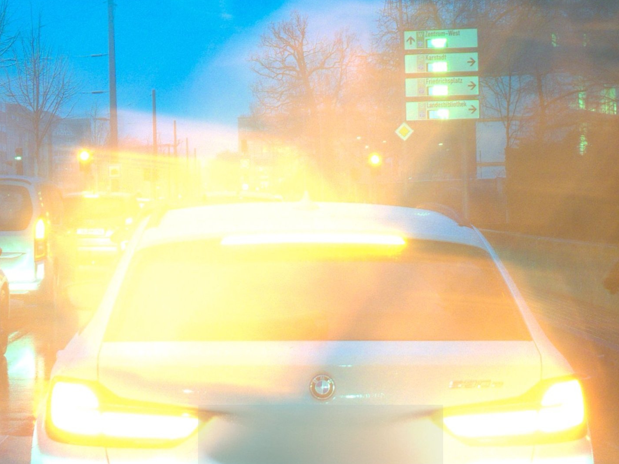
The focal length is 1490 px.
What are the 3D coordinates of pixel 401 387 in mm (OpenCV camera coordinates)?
(260, 439, 4259)

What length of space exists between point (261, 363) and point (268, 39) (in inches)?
1258

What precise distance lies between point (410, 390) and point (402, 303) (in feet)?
0.83

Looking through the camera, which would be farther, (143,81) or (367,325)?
(143,81)

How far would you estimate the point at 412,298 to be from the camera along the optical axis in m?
4.28

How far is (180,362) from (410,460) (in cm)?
71

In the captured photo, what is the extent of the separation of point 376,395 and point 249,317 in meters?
0.42

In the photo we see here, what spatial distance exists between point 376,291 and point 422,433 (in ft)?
1.40

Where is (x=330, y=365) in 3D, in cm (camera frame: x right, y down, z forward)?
(6, 38, 425)

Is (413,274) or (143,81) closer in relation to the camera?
(413,274)

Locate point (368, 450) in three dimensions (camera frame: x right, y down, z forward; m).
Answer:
(0.17, 0.61, 4.24)

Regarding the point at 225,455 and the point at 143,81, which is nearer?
the point at 225,455

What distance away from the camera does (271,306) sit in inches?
169

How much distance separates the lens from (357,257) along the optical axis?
14.2 ft

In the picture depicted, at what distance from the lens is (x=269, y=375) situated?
4.24 meters

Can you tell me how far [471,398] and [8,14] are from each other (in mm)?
31006

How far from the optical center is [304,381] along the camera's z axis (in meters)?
4.23

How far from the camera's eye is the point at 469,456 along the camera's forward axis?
4.24 metres

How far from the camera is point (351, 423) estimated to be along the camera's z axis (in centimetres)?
425

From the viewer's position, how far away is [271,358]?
425 cm

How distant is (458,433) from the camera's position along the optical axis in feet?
14.0
